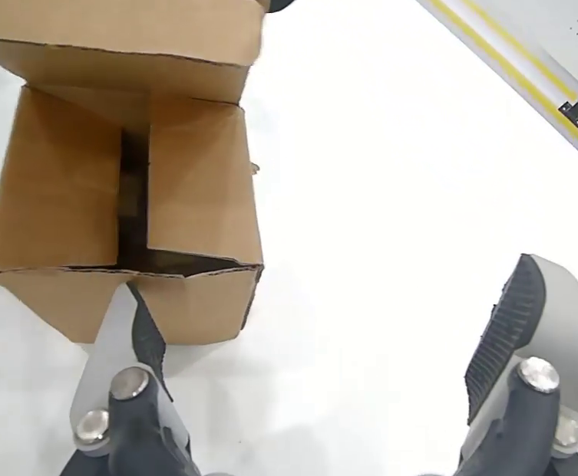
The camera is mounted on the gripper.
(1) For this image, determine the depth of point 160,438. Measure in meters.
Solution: That's 0.073 m.
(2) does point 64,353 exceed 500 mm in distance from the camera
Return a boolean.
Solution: false
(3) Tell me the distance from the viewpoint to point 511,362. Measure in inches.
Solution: I'd say 3.0 in.
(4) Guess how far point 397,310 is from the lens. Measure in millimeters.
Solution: 240 mm or so.
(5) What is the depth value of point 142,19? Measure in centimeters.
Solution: Looks like 9.9 cm.
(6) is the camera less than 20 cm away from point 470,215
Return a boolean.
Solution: false
